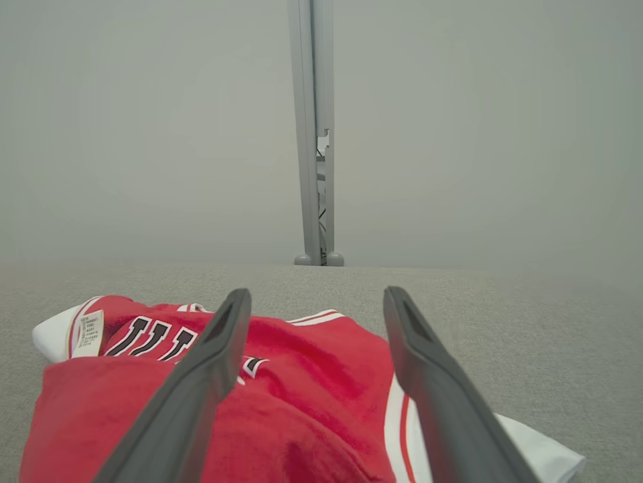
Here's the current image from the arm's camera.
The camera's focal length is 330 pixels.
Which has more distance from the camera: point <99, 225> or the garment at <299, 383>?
point <99, 225>

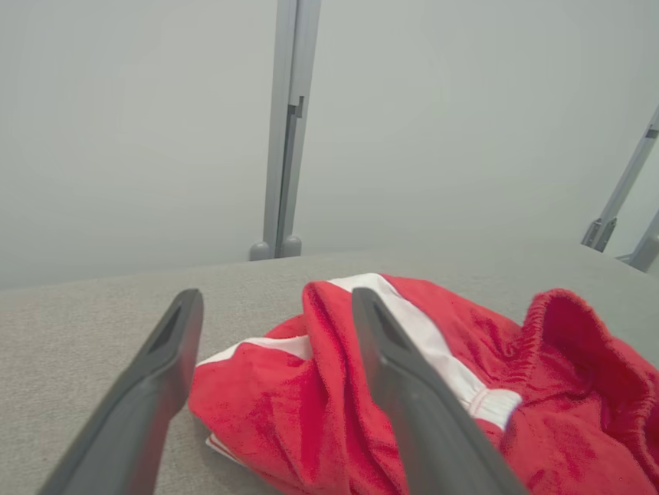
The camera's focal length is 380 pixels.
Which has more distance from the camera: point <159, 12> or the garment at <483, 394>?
point <159, 12>

